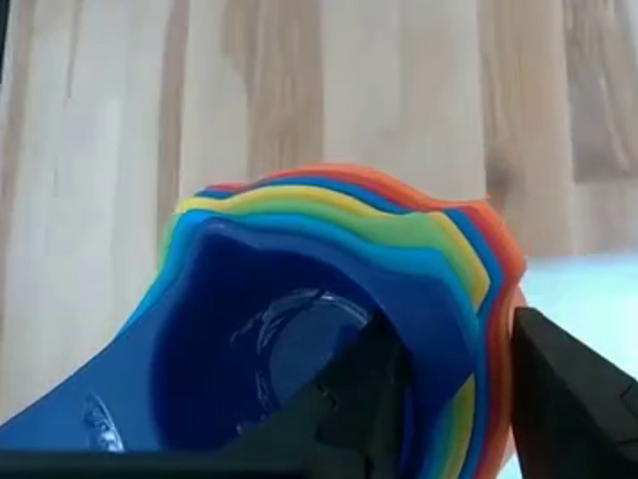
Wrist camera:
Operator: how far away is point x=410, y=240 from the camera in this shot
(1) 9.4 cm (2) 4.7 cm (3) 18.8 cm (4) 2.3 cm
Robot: (1)
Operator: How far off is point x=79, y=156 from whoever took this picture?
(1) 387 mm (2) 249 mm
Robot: (1)
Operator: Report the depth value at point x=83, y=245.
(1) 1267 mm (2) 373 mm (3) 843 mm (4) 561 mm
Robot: (2)
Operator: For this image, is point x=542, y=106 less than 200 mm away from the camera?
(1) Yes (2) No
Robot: (2)
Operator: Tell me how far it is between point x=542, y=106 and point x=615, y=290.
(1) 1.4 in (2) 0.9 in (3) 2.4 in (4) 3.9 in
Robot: (4)
